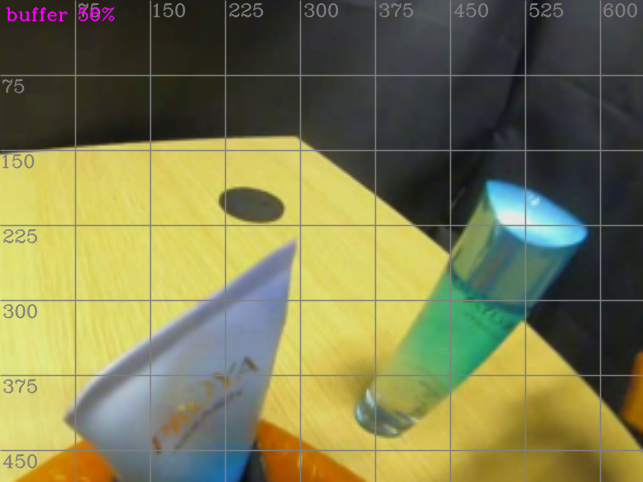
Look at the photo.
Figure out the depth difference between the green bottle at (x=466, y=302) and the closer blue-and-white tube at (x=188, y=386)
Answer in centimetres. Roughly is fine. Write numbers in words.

Seven centimetres

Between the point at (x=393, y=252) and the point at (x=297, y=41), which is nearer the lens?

The point at (x=393, y=252)

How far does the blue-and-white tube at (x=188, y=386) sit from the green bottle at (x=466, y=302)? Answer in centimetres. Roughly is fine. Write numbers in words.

Ten centimetres

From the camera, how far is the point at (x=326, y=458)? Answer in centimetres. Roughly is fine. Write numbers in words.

Eleven centimetres

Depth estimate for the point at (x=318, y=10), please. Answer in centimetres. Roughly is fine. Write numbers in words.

Forty-two centimetres

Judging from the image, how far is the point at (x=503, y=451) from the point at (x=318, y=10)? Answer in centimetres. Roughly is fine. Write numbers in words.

Forty-eight centimetres

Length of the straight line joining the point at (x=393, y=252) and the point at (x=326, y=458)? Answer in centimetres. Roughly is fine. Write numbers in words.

Twenty-six centimetres

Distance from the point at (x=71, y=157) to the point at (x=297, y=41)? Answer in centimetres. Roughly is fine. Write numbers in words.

Twenty-eight centimetres

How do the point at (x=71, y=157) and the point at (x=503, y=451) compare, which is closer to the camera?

The point at (x=503, y=451)

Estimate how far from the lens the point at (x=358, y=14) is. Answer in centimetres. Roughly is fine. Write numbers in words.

Forty-five centimetres

